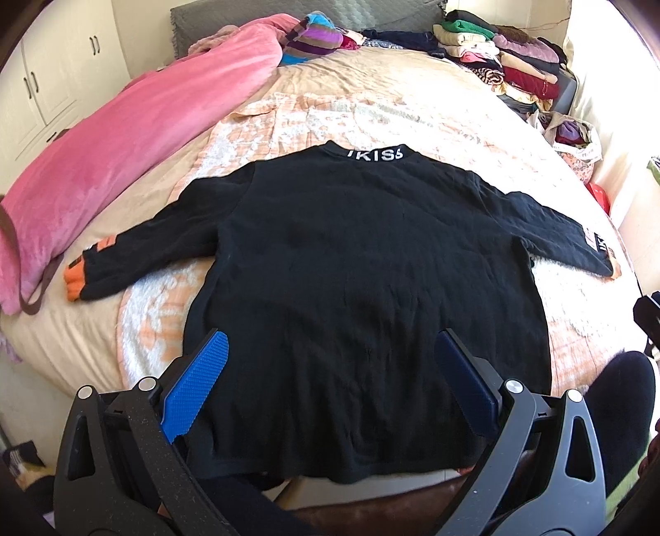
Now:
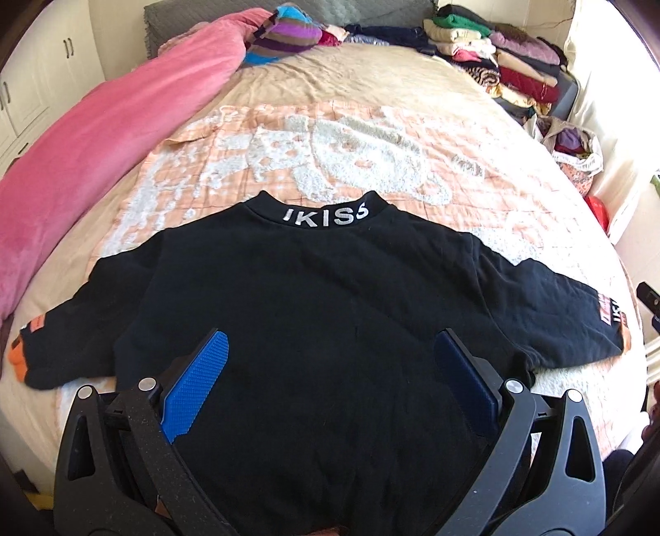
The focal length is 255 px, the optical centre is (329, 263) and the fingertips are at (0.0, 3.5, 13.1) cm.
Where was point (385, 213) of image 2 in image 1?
[413, 156]
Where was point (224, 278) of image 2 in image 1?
[309, 185]
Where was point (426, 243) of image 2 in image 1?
[443, 173]
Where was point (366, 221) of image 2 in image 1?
[401, 159]
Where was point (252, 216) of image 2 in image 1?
[326, 153]
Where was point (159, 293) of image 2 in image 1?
[256, 195]
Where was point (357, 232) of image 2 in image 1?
[396, 165]
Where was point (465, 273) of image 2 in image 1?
[470, 190]
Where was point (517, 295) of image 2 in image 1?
[509, 206]
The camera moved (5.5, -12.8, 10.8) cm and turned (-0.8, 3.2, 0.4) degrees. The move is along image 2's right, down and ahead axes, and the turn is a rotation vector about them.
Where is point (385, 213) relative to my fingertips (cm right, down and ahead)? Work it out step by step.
Same point in image 1: (413, 156)
Lens distortion: too large to triangulate
Estimated depth ≈ 27.8 cm
Right of the camera ≈ 6.3 cm
Down from the camera ≈ -5.6 cm
From the fingertips = (right, down, depth) − fingertips = (6.3, -5.6, 27.8) − (0.0, 3.5, 13.1) = (6.3, -9.1, 14.7) cm
Between the fingers? no
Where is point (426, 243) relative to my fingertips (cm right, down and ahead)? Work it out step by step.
Same point in image 1: (443, 173)
Lens distortion: too large to triangulate
Estimated depth ≈ 26.0 cm
Right of the camera ≈ 10.5 cm
Down from the camera ≈ -2.2 cm
From the fingertips = (right, down, depth) − fingertips = (10.5, -2.2, 26.0) − (0.0, 3.5, 13.1) = (10.5, -5.7, 12.9) cm
Between the fingers? no
